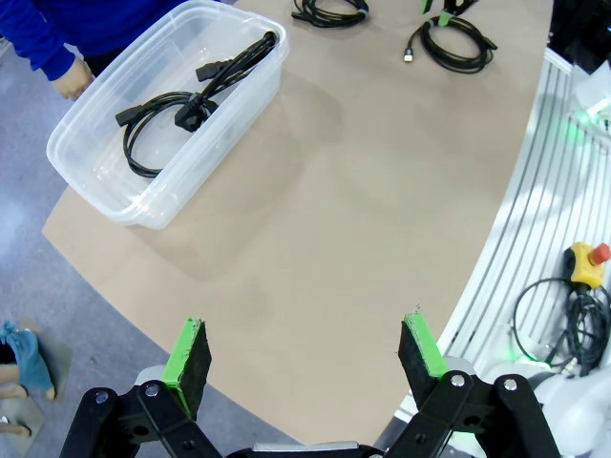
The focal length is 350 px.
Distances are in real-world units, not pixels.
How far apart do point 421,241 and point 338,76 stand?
0.961 feet

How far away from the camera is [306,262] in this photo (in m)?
0.44

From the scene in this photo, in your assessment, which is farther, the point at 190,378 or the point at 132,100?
the point at 132,100

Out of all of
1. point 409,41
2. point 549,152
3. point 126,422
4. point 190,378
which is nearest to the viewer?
point 126,422

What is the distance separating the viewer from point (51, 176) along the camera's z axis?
1477 millimetres

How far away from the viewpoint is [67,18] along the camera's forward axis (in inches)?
21.18

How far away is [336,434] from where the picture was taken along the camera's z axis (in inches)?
15.16

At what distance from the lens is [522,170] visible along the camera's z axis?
0.64 metres

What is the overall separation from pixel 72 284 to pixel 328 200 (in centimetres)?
143.3

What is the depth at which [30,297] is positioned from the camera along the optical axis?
132.1cm

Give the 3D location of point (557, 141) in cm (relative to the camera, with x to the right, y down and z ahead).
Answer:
(60.9, -22.6, 65.8)

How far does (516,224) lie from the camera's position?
60.5cm

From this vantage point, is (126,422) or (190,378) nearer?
(126,422)

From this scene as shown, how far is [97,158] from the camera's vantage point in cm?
45.9

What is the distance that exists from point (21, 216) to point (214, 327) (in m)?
1.75

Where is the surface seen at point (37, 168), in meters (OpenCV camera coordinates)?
(-1.485, -0.372, 1.492)

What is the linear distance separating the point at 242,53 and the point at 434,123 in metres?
0.31

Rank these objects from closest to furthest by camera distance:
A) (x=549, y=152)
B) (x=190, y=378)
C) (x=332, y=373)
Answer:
(x=190, y=378), (x=332, y=373), (x=549, y=152)

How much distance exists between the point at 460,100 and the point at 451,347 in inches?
16.71

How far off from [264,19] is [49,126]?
1.87m

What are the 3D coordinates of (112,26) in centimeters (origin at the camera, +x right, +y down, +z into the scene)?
(-45.0, -48.9, 61.4)

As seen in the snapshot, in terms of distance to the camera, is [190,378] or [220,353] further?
[220,353]

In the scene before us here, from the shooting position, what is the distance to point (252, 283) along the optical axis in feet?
1.43
